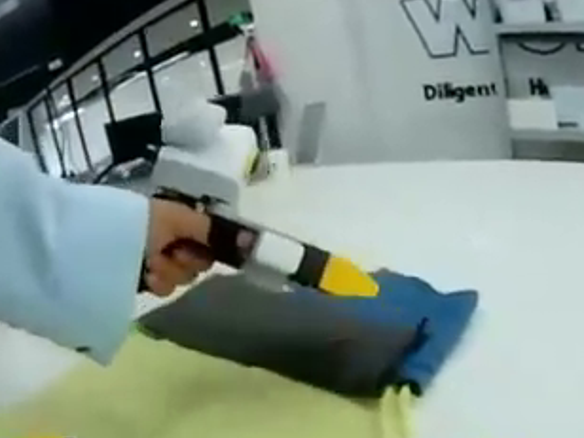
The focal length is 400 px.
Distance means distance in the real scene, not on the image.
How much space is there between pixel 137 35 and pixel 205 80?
4.257 ft

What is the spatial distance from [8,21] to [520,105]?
83.20 inches

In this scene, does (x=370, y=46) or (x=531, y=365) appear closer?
(x=531, y=365)

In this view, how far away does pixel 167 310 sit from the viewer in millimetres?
459

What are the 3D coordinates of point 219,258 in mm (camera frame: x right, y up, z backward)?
(-52, -28, -282)

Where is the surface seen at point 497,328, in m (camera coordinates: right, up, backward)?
(0.188, -0.093, -0.318)

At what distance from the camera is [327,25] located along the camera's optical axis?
2.523 m

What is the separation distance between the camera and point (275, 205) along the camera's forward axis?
899 mm

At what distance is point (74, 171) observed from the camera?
5.415 m

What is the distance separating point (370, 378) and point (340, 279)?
0.082m

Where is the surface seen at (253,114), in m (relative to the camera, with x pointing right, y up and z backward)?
(-0.270, 0.758, -2.825)

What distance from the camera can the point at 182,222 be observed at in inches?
10.66

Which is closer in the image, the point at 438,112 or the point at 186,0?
the point at 438,112

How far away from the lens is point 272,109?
2.796m

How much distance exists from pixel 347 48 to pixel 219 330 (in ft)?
8.245

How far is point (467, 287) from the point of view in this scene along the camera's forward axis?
1.315 ft

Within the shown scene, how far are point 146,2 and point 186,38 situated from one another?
2.527ft

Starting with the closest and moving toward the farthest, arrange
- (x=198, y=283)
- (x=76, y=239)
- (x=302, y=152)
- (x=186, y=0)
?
(x=76, y=239) → (x=198, y=283) → (x=302, y=152) → (x=186, y=0)

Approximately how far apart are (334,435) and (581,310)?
27.0 centimetres

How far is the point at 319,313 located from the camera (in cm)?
40.0

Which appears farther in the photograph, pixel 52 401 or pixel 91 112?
pixel 91 112

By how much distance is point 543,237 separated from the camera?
1.574ft

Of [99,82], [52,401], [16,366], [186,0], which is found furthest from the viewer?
[99,82]
